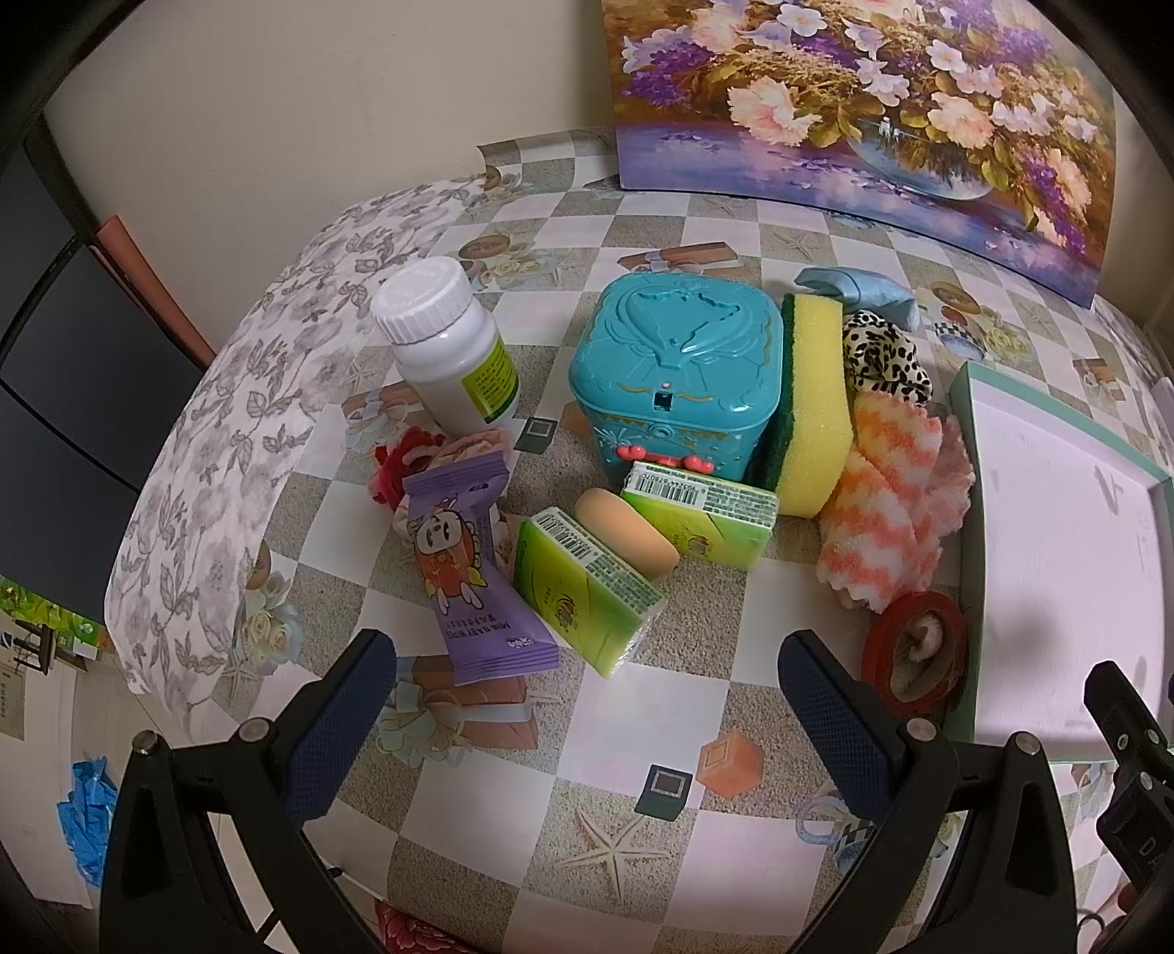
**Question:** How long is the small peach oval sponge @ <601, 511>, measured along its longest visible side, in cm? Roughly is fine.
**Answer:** 5 centimetres.

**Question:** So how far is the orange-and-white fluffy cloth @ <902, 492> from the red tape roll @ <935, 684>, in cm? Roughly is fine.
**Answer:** 9 centimetres.

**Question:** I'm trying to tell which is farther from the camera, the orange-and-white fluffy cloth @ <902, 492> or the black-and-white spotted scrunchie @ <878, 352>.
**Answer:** The black-and-white spotted scrunchie.

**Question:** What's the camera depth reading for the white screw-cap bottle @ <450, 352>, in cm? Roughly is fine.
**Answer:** 20 centimetres.

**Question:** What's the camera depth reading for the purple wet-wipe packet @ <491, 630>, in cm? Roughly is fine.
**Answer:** 18 centimetres.

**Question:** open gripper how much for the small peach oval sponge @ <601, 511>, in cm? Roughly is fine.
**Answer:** 2 centimetres.

